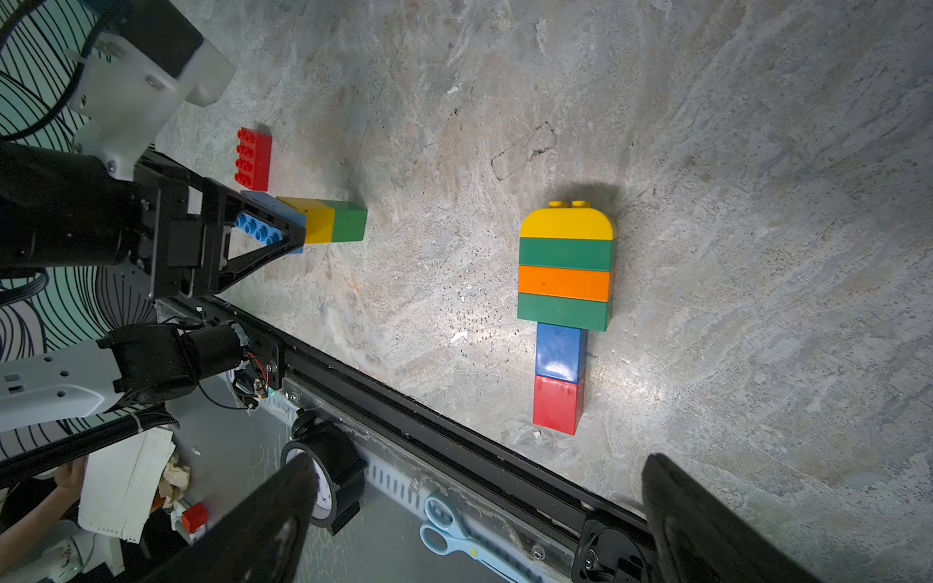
I need to center on the green brick located at x=581, y=314. Shift left or right? Answer in a sentence.
Pretty sure it's right.
How much further along its pointing direction must the tool tip go to reach the level of the red lego brick located at x=559, y=395? Tell me briefly.
Still 12.2 centimetres.
Approach-axis distance from fingertips to the green brick located at x=581, y=314, please. Tell me briefly.
13.3 centimetres forward.
What lateral offset separates the red lego brick located at x=559, y=395 from the gripper's fingertips? Tell me briefly.
6.1 centimetres to the right or so.
